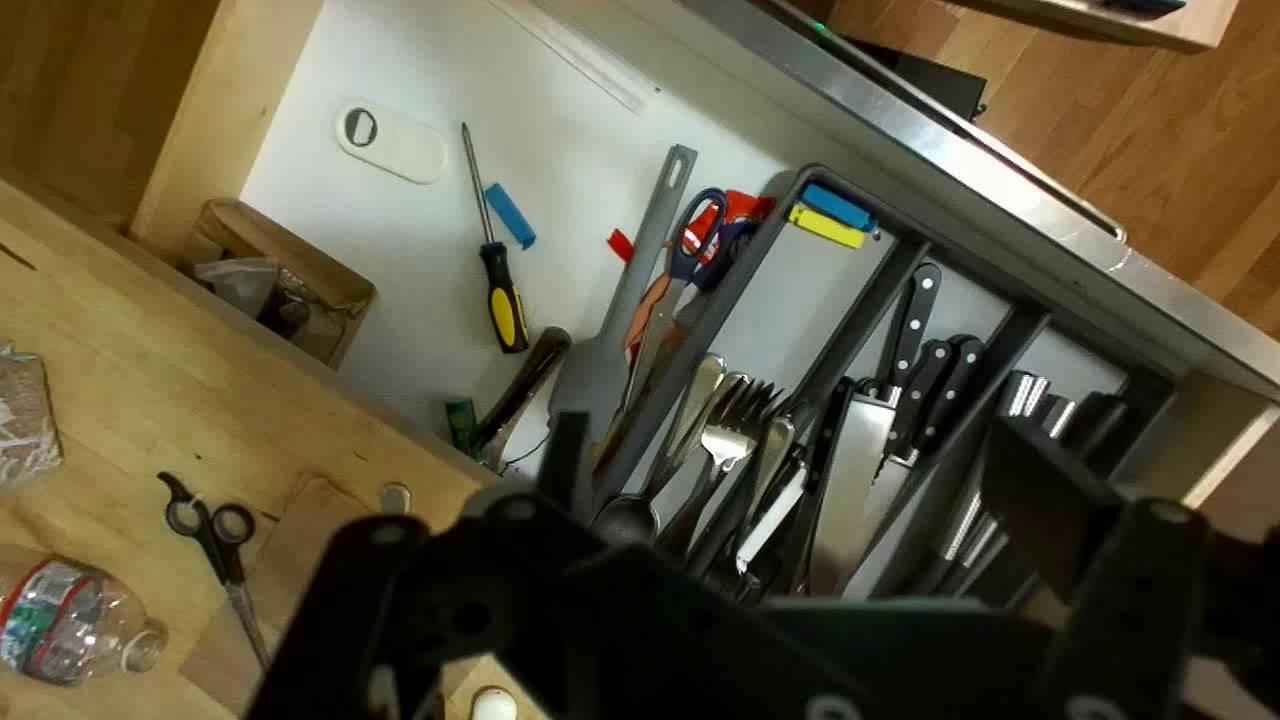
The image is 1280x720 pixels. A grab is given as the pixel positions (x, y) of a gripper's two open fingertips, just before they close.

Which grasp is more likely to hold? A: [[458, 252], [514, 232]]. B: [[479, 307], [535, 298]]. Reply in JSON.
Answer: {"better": "B", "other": "slips"}

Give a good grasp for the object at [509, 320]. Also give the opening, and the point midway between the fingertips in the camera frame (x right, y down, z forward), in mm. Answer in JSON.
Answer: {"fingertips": [[481, 303], [531, 293]], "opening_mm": 46, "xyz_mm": [-120, -56, 639]}

